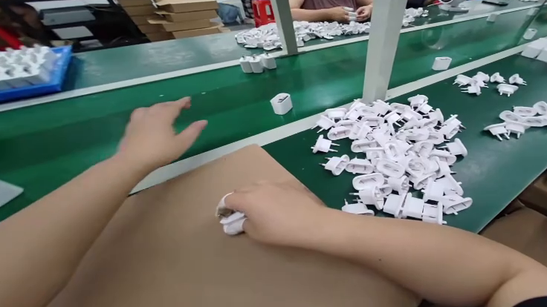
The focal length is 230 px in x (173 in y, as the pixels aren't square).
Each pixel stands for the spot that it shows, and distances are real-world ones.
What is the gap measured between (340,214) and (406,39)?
1.835 metres

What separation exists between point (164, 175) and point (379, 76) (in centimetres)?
44.2

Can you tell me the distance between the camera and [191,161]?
18.33 inches

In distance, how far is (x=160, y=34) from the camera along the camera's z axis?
2545mm

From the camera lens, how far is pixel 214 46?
891mm

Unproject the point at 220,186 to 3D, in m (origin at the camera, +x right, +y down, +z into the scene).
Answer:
(-0.070, 0.063, 0.405)

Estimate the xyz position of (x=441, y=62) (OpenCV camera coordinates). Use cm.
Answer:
(48.2, -35.5, 53.4)

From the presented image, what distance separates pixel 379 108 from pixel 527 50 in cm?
73.2

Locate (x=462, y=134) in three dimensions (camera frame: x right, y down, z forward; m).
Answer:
(0.370, -0.044, 0.374)

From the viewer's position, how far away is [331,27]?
86.0cm

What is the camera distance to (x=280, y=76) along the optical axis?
0.732m

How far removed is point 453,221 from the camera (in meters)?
0.282

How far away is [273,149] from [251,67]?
0.402 m

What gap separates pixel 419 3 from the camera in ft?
3.992

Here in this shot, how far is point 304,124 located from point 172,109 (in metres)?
0.215

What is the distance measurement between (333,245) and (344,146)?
224mm

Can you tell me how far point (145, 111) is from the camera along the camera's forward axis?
40.9cm

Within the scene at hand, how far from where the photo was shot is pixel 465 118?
1.318ft
